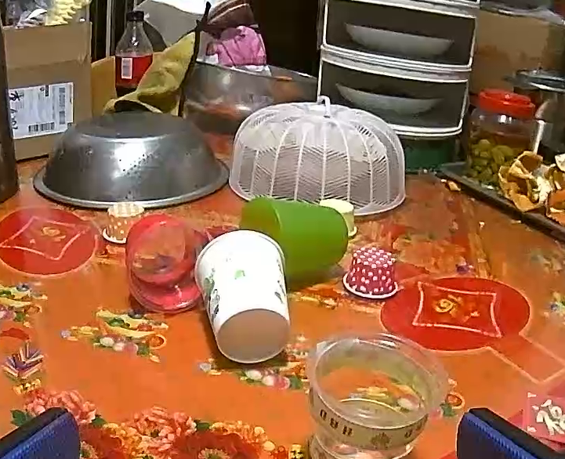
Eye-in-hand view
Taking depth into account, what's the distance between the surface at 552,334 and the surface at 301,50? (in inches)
It comes to 53.0in.
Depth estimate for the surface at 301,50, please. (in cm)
166.5cm or so.
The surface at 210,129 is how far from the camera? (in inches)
It's roughly 37.5in from the lens.
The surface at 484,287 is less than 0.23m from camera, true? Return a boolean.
False
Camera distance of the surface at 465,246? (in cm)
It's about 64.0cm away.
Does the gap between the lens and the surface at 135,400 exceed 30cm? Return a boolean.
True
